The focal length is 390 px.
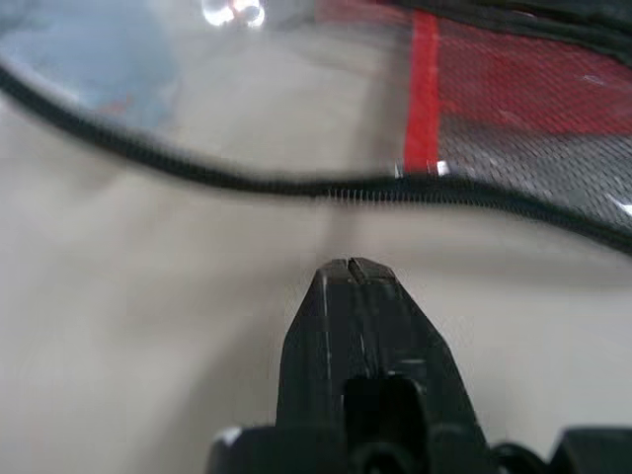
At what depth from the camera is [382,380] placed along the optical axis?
0.059 m

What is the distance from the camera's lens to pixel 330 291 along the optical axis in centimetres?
7.3

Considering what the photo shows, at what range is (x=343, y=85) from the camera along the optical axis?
0.188 m

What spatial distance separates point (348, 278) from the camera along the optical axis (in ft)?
0.252

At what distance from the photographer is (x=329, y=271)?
0.080 m

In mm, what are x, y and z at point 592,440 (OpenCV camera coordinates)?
(41, 30, 56)

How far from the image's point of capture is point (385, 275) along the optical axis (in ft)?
0.260

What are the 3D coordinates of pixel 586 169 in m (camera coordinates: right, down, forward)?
(0.087, -0.023, 0.125)

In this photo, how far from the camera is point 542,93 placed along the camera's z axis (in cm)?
15.4

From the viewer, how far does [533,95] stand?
0.153 metres

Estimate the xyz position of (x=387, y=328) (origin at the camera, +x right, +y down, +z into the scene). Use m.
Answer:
(0.012, 0.015, 0.065)

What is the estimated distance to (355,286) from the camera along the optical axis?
0.074 metres
